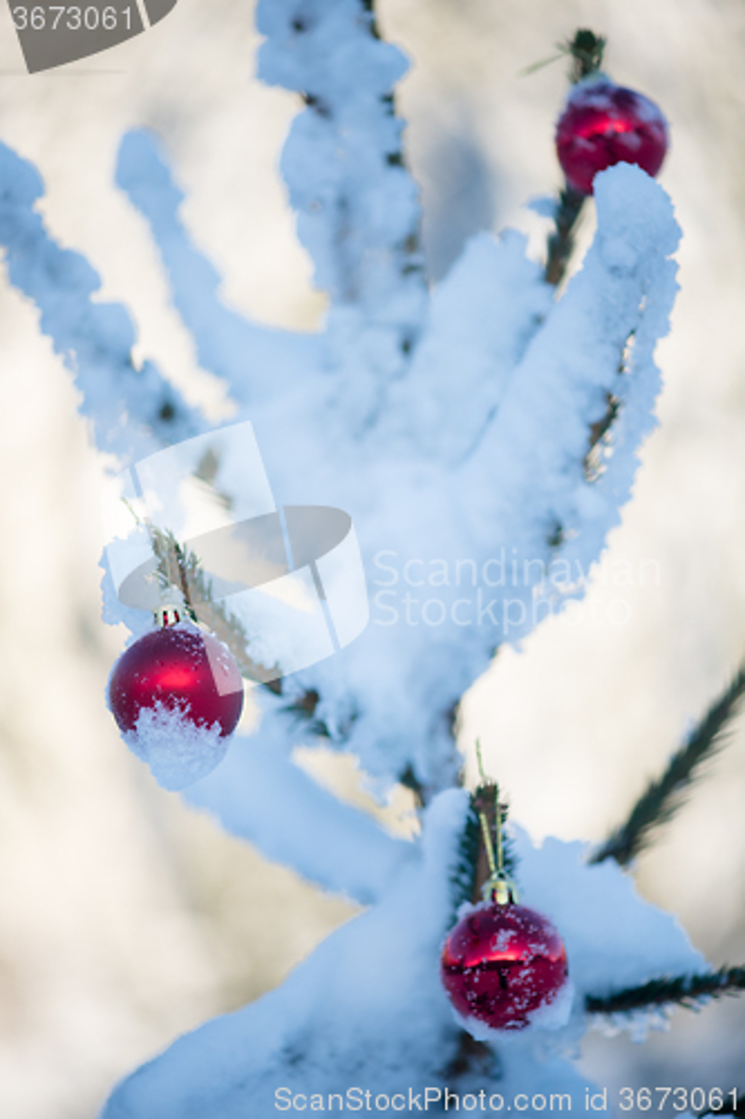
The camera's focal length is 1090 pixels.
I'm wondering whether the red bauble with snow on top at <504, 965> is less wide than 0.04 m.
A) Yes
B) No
B)
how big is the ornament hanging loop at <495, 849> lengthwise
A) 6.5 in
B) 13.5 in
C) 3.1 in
C)
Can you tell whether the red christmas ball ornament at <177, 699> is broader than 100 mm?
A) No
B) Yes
A)
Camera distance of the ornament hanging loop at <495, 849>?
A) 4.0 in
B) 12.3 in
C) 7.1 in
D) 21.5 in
D)
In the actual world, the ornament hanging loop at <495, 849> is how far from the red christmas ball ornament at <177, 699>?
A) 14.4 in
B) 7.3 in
B)
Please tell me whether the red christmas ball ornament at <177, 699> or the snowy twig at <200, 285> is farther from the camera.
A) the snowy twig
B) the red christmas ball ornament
A)
